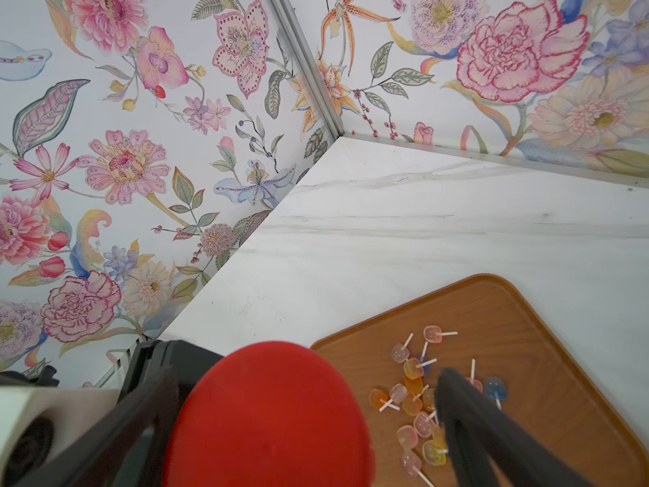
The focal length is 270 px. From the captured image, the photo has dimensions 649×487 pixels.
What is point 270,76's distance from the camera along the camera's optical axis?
65.9cm

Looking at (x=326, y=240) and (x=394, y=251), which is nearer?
(x=394, y=251)

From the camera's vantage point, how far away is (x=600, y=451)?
0.270 m

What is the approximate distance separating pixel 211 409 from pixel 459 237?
44.2 cm

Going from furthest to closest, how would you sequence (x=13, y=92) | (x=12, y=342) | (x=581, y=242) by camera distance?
1. (x=12, y=342)
2. (x=13, y=92)
3. (x=581, y=242)

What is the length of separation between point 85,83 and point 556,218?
2.580 feet

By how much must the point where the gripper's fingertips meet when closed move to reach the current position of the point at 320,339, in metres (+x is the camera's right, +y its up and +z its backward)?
(-0.002, -0.098, -0.356)

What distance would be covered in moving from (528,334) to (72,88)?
77.4 cm

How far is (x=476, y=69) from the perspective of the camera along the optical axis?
1.449 feet

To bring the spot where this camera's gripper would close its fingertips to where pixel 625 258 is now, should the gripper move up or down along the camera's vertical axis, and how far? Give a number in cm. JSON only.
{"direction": "up", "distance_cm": 3.2}

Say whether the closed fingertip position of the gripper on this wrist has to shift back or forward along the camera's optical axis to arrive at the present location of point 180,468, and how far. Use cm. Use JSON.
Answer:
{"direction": "back", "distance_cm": 1.7}

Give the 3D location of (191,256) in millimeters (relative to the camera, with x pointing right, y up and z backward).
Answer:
(-352, -30, -691)

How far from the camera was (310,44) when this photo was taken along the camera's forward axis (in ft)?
2.138

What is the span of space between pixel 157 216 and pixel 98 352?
33.7cm

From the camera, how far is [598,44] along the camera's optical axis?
33.3cm

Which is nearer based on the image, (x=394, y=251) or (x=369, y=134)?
(x=394, y=251)

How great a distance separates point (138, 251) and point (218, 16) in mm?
511

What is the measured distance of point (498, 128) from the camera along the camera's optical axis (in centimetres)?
48.7

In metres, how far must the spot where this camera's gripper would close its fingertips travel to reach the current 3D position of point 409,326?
0.333

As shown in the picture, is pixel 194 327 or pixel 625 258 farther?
pixel 194 327

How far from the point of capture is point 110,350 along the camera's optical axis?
63.9cm

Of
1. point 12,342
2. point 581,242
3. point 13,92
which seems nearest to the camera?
point 581,242

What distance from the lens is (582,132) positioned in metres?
0.411

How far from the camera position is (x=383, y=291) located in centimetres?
45.2

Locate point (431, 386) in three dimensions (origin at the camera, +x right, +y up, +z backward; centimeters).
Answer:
(12.9, -16.2, -34.9)

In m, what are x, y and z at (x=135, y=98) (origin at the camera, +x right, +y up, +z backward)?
(-0.374, 0.267, -0.501)

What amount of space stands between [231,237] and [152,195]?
0.730 ft
